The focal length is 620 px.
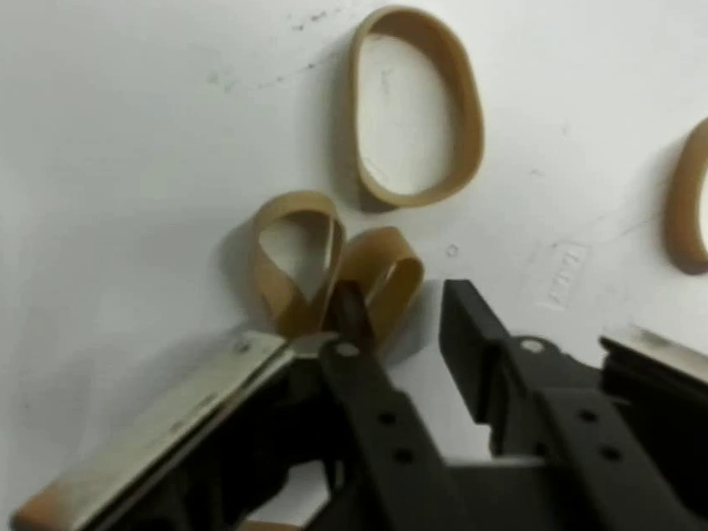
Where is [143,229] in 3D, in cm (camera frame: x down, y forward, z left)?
(-1.0, 16.3, 5.7)

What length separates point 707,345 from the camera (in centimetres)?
19.8

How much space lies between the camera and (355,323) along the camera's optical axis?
0.504 feet

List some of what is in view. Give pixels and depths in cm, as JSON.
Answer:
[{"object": "white bin", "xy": [99, 165], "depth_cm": 15.5}]

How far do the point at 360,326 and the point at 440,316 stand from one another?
0.020m

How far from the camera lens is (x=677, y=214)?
17.8 cm

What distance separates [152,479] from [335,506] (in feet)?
0.089

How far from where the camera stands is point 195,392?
111 mm

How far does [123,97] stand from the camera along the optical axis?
15.0 cm

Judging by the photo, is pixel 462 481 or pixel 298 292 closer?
pixel 462 481

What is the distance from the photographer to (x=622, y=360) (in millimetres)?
129

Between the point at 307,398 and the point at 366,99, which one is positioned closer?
the point at 307,398

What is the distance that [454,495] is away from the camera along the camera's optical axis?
0.084 metres

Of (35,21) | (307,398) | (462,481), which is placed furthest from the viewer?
(35,21)

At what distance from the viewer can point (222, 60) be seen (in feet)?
0.494

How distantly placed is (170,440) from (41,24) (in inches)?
4.20

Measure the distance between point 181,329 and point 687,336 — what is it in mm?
151

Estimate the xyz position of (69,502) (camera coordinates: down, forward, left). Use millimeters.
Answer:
(32, 82, 39)
